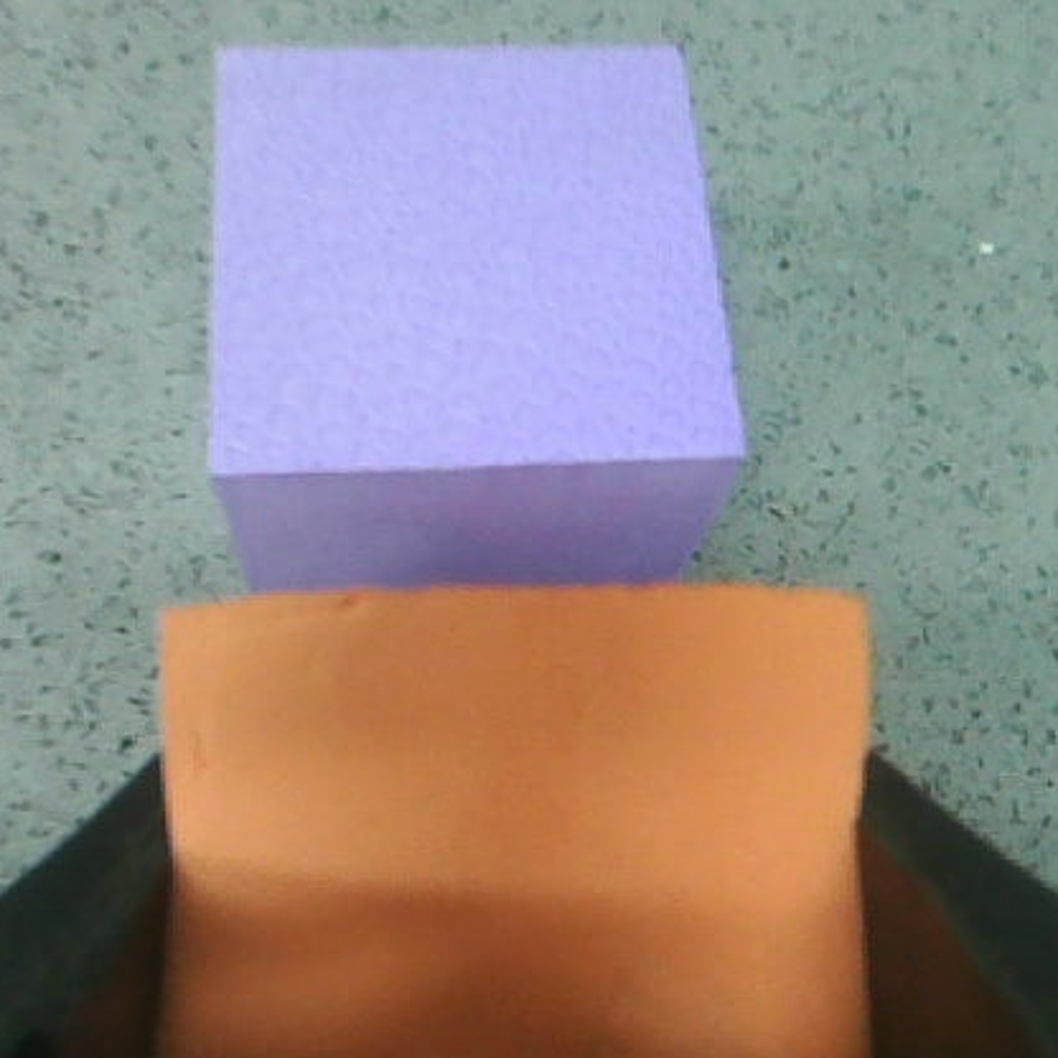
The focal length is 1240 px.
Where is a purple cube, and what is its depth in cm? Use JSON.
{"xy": [474, 352], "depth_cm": 14.4}
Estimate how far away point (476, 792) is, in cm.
9.4
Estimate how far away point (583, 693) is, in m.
0.10
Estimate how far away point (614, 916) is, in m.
0.09
